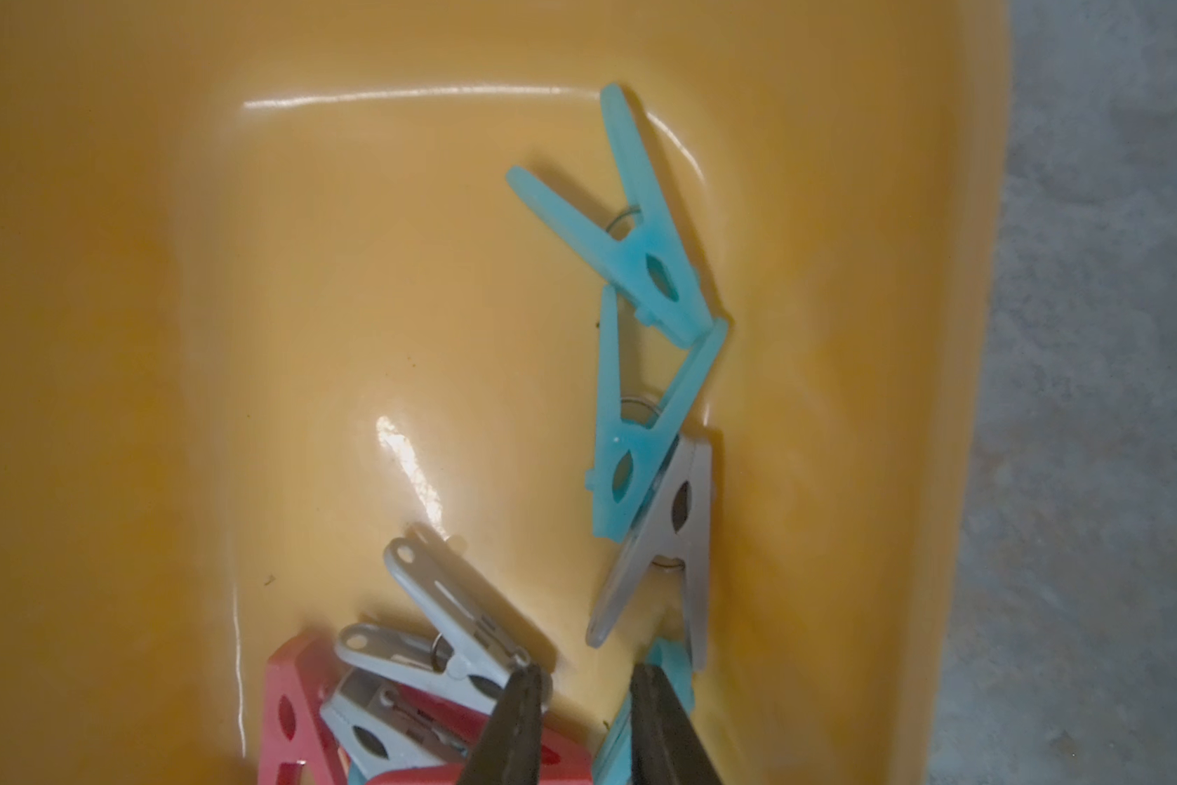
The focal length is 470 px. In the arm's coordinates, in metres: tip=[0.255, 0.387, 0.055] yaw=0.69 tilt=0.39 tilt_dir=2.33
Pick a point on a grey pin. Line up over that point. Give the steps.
Grey pin: pixel (442, 628)
Where the gripper would land: (591, 621)
Error right in the image ~ -0.038 m
Error up in the image ~ 0.000 m
Image right, in the arm's axes = (cos(yaw), sin(yaw)) = (cos(0.69), sin(0.69)) = (0.771, 0.637)
Image up, in the arm's axes = (-sin(yaw), cos(yaw)) = (-0.637, 0.771)
Move = error right * image right + error up * image up = -0.038 * (0.771, 0.637) + 0.000 * (-0.637, 0.771) = (-0.029, -0.024) m
Target = tip + move = (0.255, 0.387) + (-0.029, -0.024) = (0.226, 0.363) m
Distance to move = sqrt((-0.029)**2 + (-0.024)**2) = 0.038 m
Lined up before moving (within 0.02 m)? 0.038 >= 0.02, so no
